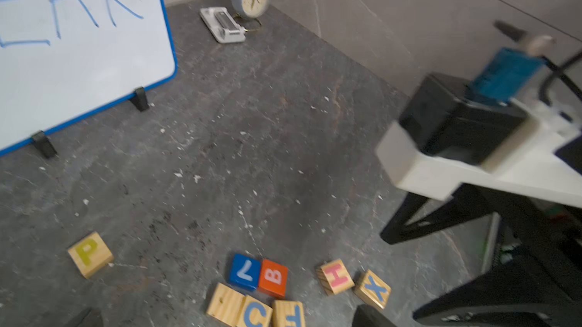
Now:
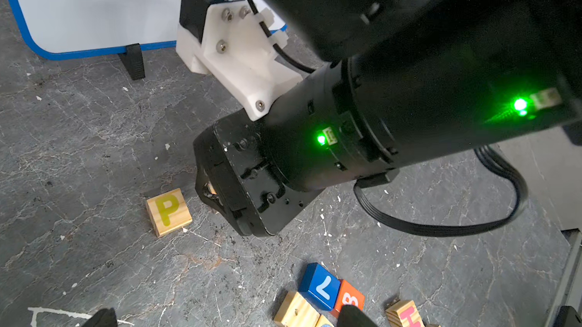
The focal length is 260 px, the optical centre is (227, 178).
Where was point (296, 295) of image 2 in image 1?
[219, 285]
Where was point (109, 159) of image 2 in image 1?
[34, 229]
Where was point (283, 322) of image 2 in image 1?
[210, 313]
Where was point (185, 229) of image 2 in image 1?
[110, 263]
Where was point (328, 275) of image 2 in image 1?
[248, 259]
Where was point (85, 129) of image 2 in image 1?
[10, 212]
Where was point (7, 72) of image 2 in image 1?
out of view
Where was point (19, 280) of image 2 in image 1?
out of view
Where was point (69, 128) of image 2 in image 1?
out of view
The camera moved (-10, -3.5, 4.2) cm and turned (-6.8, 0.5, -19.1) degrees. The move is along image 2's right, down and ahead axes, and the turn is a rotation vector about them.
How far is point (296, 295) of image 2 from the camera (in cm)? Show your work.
Match in image 1: (219, 285)
Lens distortion: small, but non-square pixels can throw off triangulation
Estimated depth ≈ 23.2 cm
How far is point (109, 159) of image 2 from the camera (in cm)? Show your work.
Match in image 1: (34, 229)
Lens distortion: small
Corrected for the turn = (34, 229) rotated by (6.8, -0.5, 19.1) degrees = (30, 132)
Disparity in x = 30 - 109 = -79 px
Pixels from centre = 30 - 227 = -197 px
Depth = (focal length × move right - pixels from centre × move ahead) / disparity = (260 × (-10) - (-197) × 4.2) / (-79) = (-2600 - (-827.4)) / (-79) = -1772.6 / (-79) = 22.4 cm
